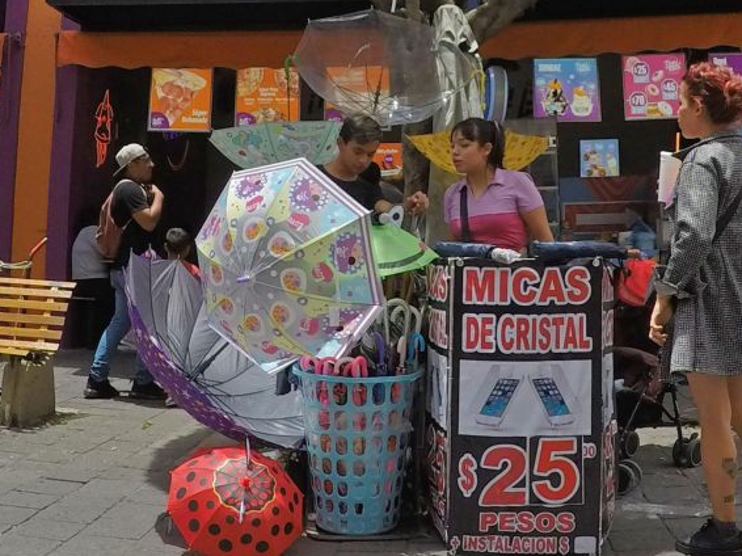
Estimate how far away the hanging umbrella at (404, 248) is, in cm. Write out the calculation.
Opposite edges: (373, 254), (438, 255)
Physical size: about 28.5 cm
Apparent size = sqrt((438 - 373)^2 + (255 - 254)^2) = 65 px
Focal length: about 850 px
Distance from the camera = focal length * physical size / apparent size = 850 * 28.5 / 65 = 372.7 cm
